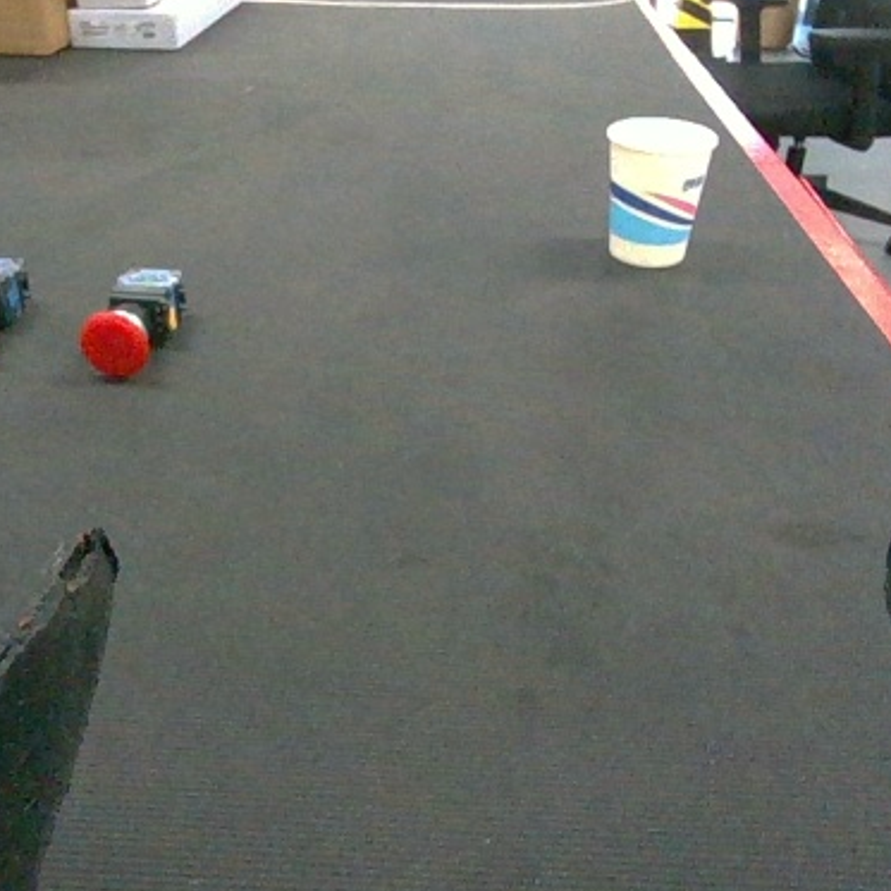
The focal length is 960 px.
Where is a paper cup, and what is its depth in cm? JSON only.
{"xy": [660, 156], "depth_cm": 64.4}
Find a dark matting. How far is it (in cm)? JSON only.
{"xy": [500, 524], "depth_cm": 44.3}
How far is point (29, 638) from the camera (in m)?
0.081
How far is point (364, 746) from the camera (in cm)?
34.1
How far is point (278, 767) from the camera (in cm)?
33.4
